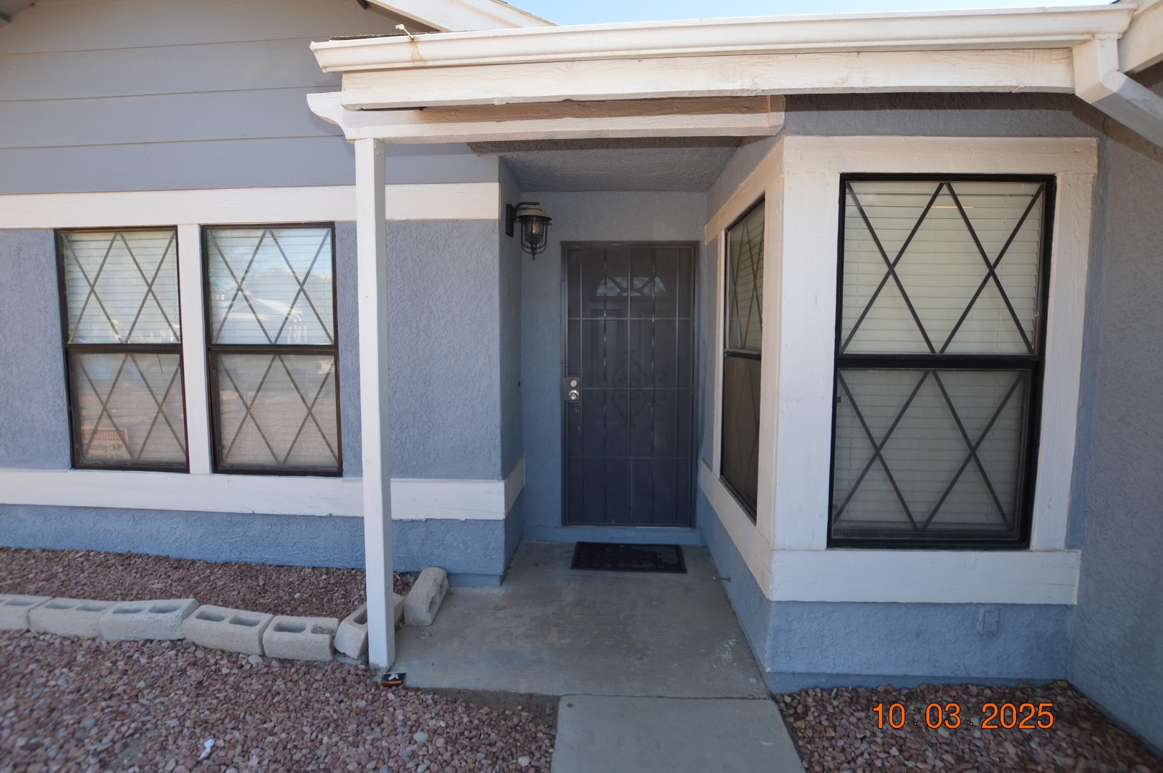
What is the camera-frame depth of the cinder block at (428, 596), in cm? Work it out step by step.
Edges: (439, 567), (411, 625)
Physical span across the line of sight ~ 37.0 cm
Span in the image = sqrt((439 - 411)**2 + (625 - 567)**2) = 64 px
Focal length ~ 480 px
Depth = focal length * physical span / span in the image = 480 * 37.0 / 64 = 277.5 cm
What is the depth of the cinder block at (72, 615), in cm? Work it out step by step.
Edges: (30, 626), (115, 602)
Physical span across the line of sight ~ 48.0 cm
Span in the image = sqrt((115 - 30)**2 + (626 - 602)**2) = 88 px
Depth = focal length * physical span / span in the image = 480 * 48.0 / 88 = 261.8 cm
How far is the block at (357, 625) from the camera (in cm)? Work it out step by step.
Edges: (338, 651), (398, 594)
Physical span across the line of sight ~ 43.1 cm
Span in the image = sqrt((398 - 338)**2 + (651 - 594)**2) = 83 px
Depth = focal length * physical span / span in the image = 480 * 43.1 / 83 = 249.3 cm
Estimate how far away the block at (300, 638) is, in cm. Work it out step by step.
Edges: (262, 636), (333, 640)
Physical span across the line of sight ~ 35.4 cm
Span in the image = sqrt((333 - 262)**2 + (640 - 636)**2) = 71 px
Depth = focal length * physical span / span in the image = 480 * 35.4 / 71 = 239.3 cm
